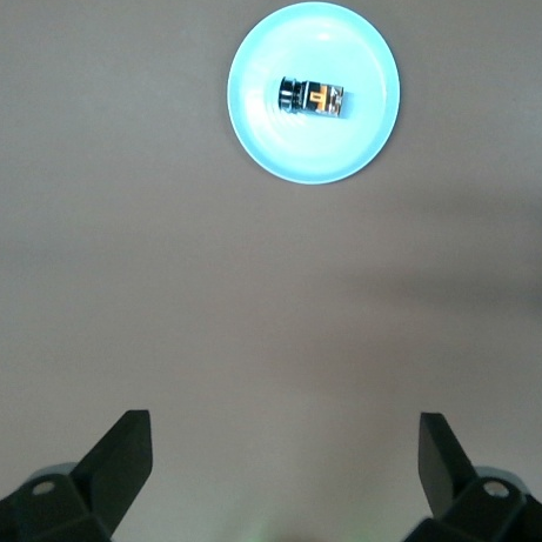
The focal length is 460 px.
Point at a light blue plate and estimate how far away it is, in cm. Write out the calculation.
Pixel: (322, 42)
Edges: (313, 2), (313, 182)
Span in pixels = 182 − 2 = 180 px
Physical span ≈ 18.6 cm
Depth = focal length × physical span ÷ span in pixels = 460 × 18.6 ÷ 180 = 47.5 cm
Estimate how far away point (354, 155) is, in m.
0.510
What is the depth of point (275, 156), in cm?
51.6
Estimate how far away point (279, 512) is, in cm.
64.5
